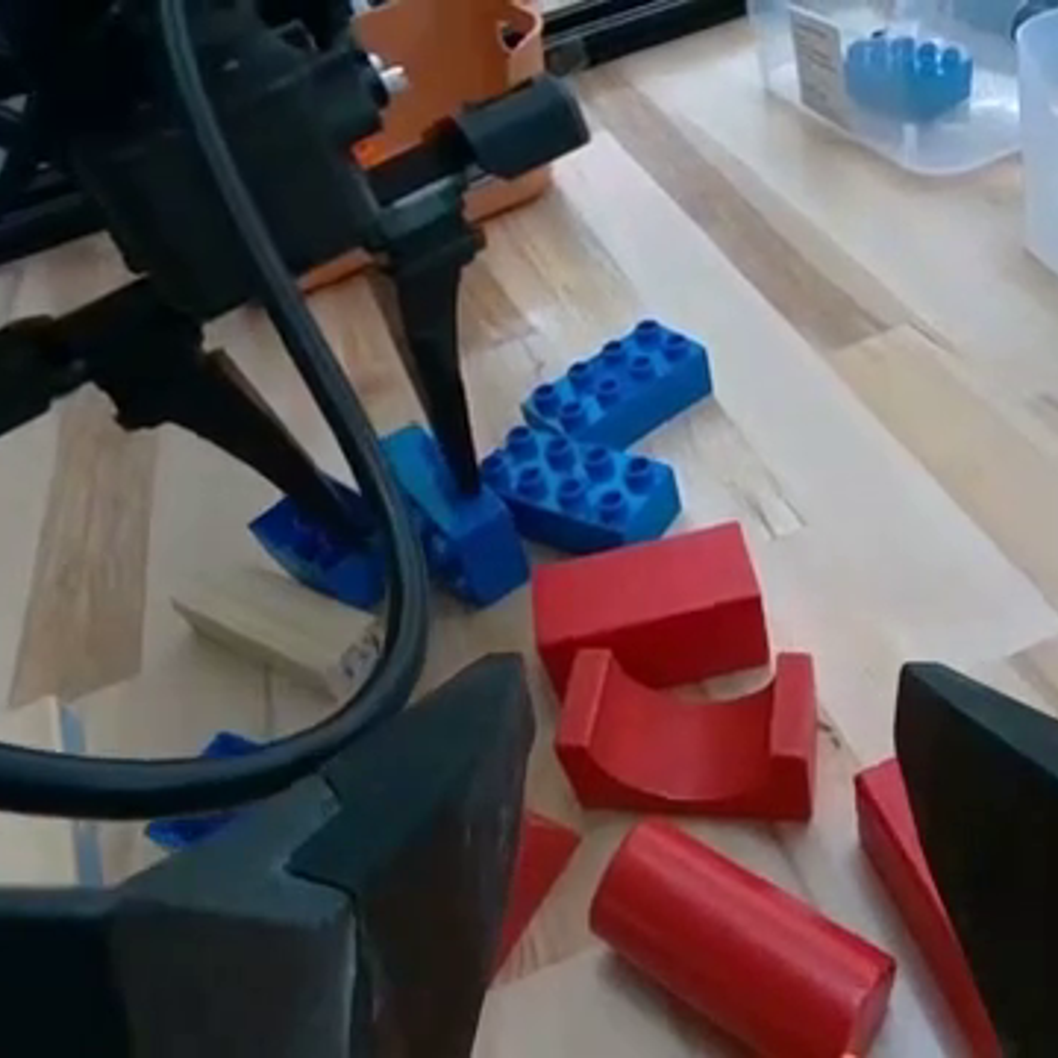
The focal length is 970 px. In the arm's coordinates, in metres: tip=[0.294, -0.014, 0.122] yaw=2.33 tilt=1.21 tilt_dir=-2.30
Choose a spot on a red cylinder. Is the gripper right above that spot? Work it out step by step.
Red cylinder: at (780, 974)
Where the gripper would land: (816, 1044)
Offset right in the image ≈ -0.005 m
Offset up in the image ≈ 0.013 m
Image right, in the arm's axes = (cos(yaw), sin(yaw)) = (cos(2.33), sin(2.33)) = (-0.688, 0.725)
Image up, in the arm's axes = (-sin(yaw), cos(yaw)) = (-0.725, -0.688)
Move = offset right · image right + offset up · image up = -0.005 · (-0.688, 0.725) + 0.013 · (-0.725, -0.688) = (-0.006, -0.013) m
New position = tip + move = (0.294, -0.014) + (-0.006, -0.013) = (0.288, -0.027) m
Length of the move = √((-0.006)² + (-0.013)²) = 0.014 m
Lined up (within 0.02 m)? 0.014 < 0.02, so yes
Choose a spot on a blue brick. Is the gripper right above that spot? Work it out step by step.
Blue brick: at (636, 383)
Where the gripper would land: (816, 1044)
Offset right in the image ≈ -0.034 m
Offset up in the image ≈ 0.225 m
Image right, in the arm's axes = (cos(yaw), sin(yaw)) = (cos(2.33), sin(2.33)) = (-0.688, 0.725)
Image up, in the arm's axes = (-sin(yaw), cos(yaw)) = (-0.725, -0.688)
Move = offset right · image right + offset up · image up = -0.034 · (-0.688, 0.725) + 0.225 · (-0.725, -0.688) = (-0.140, -0.179) m
New position = tip + move = (0.294, -0.014) + (-0.140, -0.179) = (0.154, -0.193) m
Length of the move = √((-0.140)² + (-0.179)²) = 0.227 m
Lined up (within 0.02 m)? 0.227 ≥ 0.02, so no
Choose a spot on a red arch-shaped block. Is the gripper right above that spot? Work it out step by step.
Red arch-shaped block: at (662, 753)
Where the gripper would land: (816, 1044)
Offset right in the image ≈ -0.030 m
Offset up in the image ≈ 0.075 m
Image right, in the arm's axes = (cos(yaw), sin(yaw)) = (cos(2.33), sin(2.33)) = (-0.688, 0.725)
Image up, in the arm's axes = (-sin(yaw), cos(yaw)) = (-0.725, -0.688)
Move = offset right · image right + offset up · image up = -0.030 · (-0.688, 0.725) + 0.075 · (-0.725, -0.688) = (-0.034, -0.073) m
New position = tip + move = (0.294, -0.014) + (-0.034, -0.073) = (0.260, -0.087) m
Length of the move = √((-0.034)² + (-0.073)²) = 0.081 m
Lined up (within 0.02 m)? 0.081 ≥ 0.02, so no
